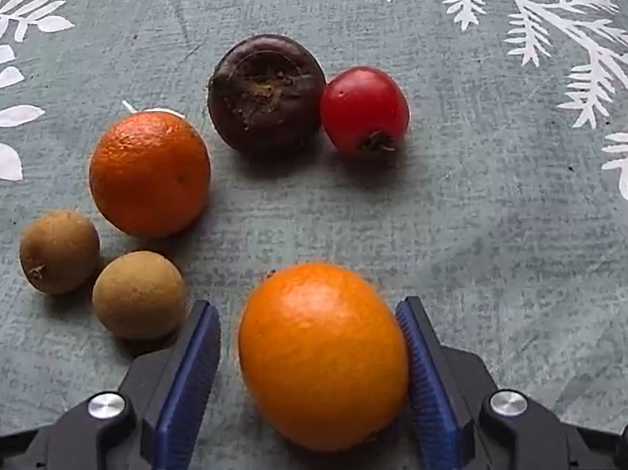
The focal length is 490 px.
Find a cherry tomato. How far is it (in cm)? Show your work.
Pixel: (362, 105)
Endpoints: (320, 111), (408, 111)
Size in the image = 408 − 320 = 88 px
Actual size ≈ 2.8 cm
Distance from the camera = focal length × actual size / size in the image = 490 × 2.8 / 88 = 15.6 cm
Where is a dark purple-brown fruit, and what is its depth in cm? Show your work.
Pixel: (265, 86)
Endpoints: (257, 157), (273, 34)
Size in the image = √((273 − 257)² + (157 − 34)²) = 124 px
Actual size ≈ 4.3 cm
Distance from the camera = focal length × actual size / size in the image = 490 × 4.3 / 124 = 17.0 cm
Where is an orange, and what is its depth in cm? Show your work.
Pixel: (318, 341)
Endpoints: (251, 394), (393, 316)
Size in the image = √((393 − 251)² + (394 − 316)²) = 162 px
Actual size ≈ 3.4 cm
Distance from the camera = focal length × actual size / size in the image = 490 × 3.4 / 162 = 10.3 cm
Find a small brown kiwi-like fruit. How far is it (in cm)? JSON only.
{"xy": [62, 240], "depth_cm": 13.8}
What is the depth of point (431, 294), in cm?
12.8
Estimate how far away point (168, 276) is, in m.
0.129
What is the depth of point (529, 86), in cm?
16.6
